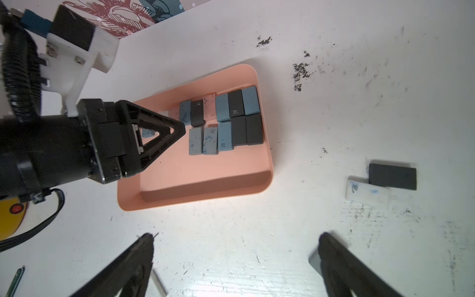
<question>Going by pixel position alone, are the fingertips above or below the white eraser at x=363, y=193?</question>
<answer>Below.</answer>
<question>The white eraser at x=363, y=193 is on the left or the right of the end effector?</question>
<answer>Right.</answer>
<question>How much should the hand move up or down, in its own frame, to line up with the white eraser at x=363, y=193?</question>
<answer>Down 55mm.</answer>
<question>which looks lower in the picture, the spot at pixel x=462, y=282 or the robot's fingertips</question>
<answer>The spot at pixel x=462, y=282.</answer>
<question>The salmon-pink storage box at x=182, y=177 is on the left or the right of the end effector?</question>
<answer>Left.</answer>
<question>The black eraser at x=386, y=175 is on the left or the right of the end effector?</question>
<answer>Right.</answer>
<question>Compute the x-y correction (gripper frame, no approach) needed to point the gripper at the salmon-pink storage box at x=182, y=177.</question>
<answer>Left 99mm; down 92mm.</answer>
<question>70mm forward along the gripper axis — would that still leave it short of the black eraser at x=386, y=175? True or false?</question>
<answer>True.</answer>
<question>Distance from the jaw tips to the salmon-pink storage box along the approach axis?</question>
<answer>183mm.</answer>
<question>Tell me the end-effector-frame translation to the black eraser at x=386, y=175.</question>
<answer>Right 187mm; down 34mm; forward 110mm.</answer>
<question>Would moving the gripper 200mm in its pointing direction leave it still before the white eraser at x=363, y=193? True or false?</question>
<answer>False.</answer>
